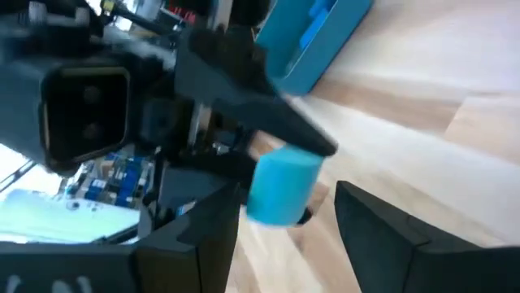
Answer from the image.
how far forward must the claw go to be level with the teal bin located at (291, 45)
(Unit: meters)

approximately 0.410m

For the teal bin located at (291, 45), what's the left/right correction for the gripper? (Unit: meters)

right: 0.038m

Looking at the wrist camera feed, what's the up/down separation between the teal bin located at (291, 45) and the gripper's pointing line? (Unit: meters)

up: 0.065m

